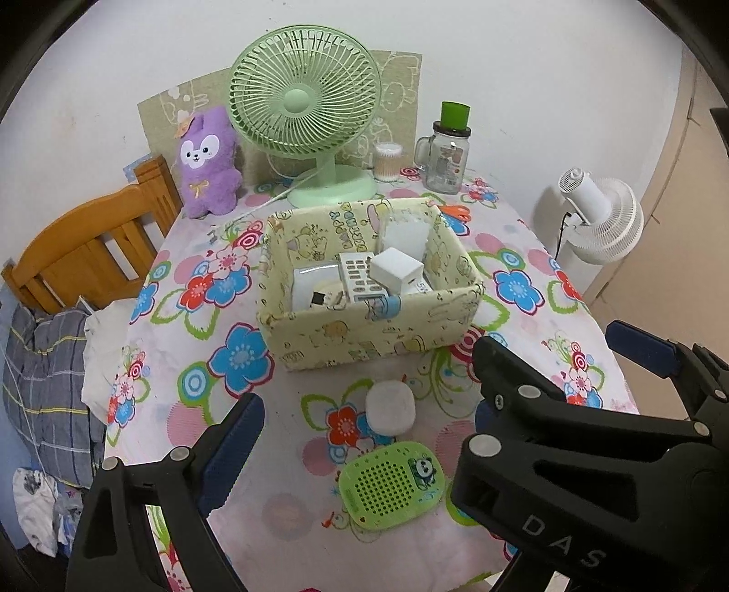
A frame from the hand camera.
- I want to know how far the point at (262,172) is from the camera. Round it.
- about 0.53 meters
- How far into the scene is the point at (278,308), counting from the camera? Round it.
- about 0.25 meters
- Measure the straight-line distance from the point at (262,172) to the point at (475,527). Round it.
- about 0.70 meters
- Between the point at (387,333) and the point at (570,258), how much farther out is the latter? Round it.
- about 0.72 meters
